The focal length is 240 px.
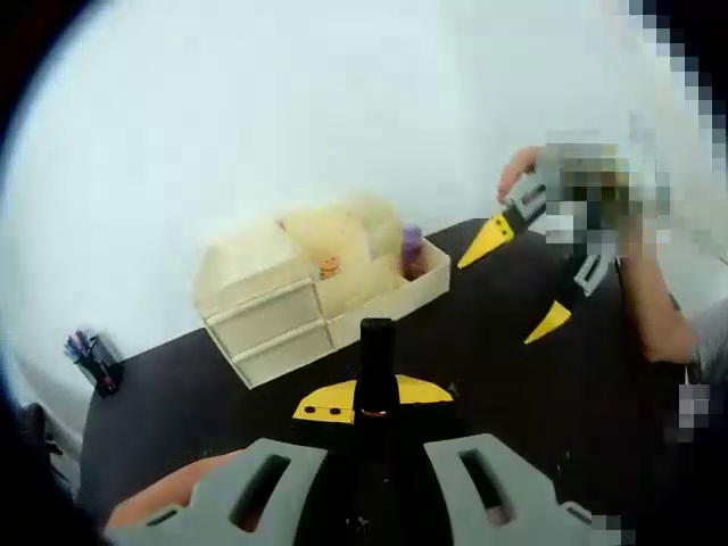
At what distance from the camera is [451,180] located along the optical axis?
590mm

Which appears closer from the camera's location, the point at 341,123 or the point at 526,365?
the point at 526,365

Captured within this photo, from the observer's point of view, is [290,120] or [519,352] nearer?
[519,352]

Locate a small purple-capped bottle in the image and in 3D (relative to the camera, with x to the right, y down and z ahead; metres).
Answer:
(411, 248), at (0.066, -0.038, 0.371)

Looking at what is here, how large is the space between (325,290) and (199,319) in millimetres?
289

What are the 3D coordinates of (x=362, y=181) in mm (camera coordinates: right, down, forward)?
(-13, -188, 469)

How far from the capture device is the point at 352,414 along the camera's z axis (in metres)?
0.076

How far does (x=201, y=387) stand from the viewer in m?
0.265

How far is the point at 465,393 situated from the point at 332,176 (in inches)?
16.42

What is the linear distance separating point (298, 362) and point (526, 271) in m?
0.436

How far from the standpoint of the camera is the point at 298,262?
241 millimetres

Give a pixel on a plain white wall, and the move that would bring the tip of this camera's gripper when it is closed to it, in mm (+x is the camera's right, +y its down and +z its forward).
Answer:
(284, 114), offset (-145, -329, 213)

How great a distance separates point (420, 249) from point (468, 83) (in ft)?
1.831

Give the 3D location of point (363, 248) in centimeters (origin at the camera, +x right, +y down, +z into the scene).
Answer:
(-0.9, -4.1, 40.2)

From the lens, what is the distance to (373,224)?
0.441 metres

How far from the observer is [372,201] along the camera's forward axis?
48.0cm

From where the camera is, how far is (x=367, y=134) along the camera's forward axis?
1.419ft

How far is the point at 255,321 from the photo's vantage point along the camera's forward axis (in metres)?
0.240

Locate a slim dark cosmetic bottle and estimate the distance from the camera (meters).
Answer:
(375,375), 0.107 meters

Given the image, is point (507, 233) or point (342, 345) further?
point (342, 345)

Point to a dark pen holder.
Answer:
(92,361)
